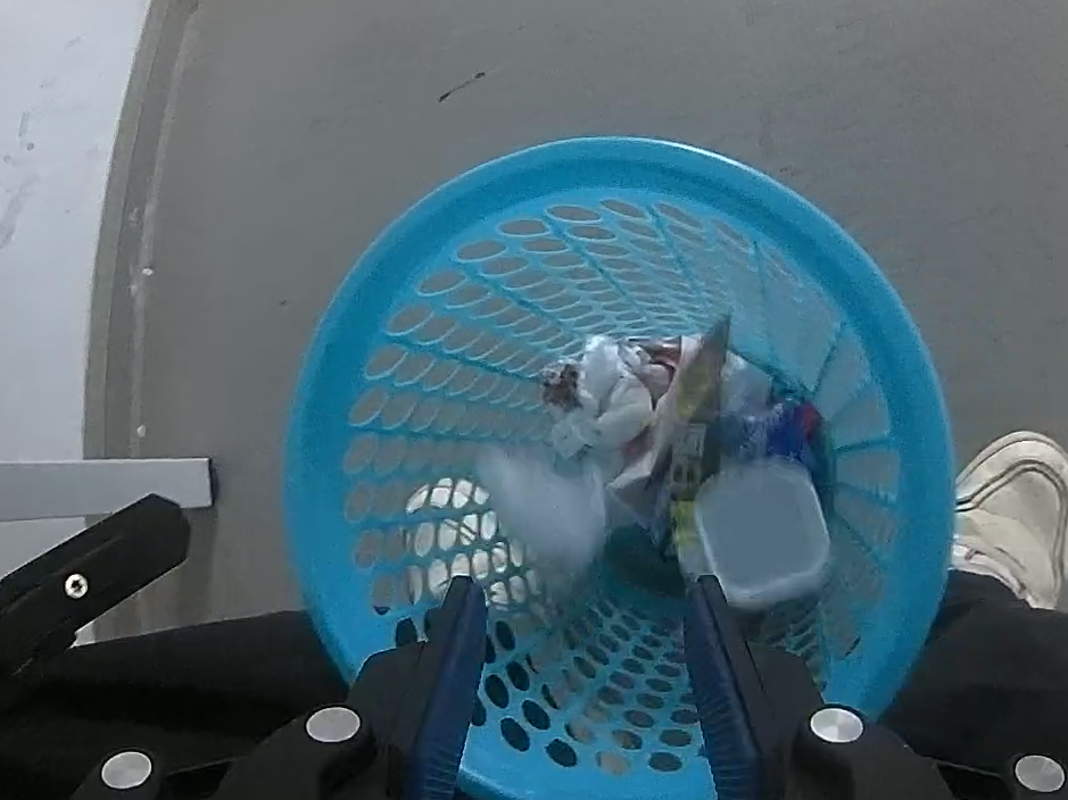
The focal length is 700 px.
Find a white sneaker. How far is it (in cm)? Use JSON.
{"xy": [1018, 490], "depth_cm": 35.5}
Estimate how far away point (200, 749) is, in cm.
23.8
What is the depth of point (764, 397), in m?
0.404
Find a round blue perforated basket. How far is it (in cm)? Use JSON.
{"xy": [544, 249], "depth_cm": 31.2}
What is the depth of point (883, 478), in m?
0.247
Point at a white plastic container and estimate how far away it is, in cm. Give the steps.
Location: (766, 541)
Edge pixels: (742, 464), (783, 600)
Span in the image = sqrt((783 - 742)**2 + (600 - 464)**2) = 142 px
Actual span ~ 7.2 cm
Distance = focal length * actual span / span in the image = 700 * 7.2 / 142 = 35.5 cm
